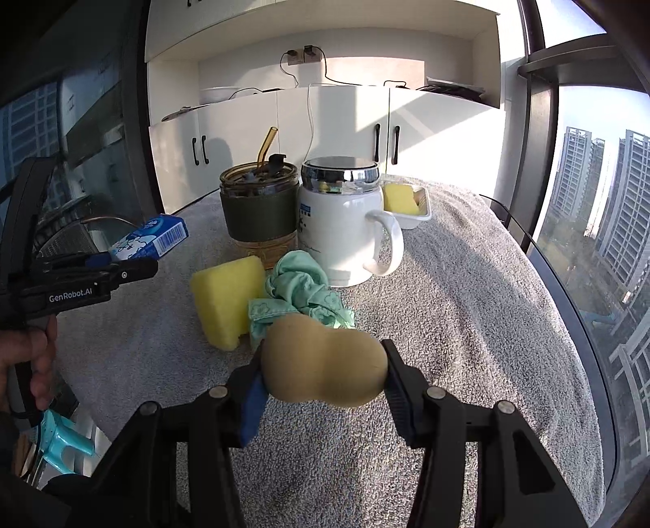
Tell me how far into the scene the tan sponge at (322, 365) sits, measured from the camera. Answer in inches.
Depth: 4 inches.
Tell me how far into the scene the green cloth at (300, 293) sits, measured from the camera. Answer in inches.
Depth: 7 inches.
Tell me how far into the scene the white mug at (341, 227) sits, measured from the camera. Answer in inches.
Depth: 9 inches.
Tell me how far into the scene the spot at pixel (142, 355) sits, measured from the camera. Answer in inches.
Depth: 7 inches.
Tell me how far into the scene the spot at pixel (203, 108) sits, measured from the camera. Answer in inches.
Depth: 30 inches.
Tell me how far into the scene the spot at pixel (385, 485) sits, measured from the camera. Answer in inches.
Depth: 4 inches.
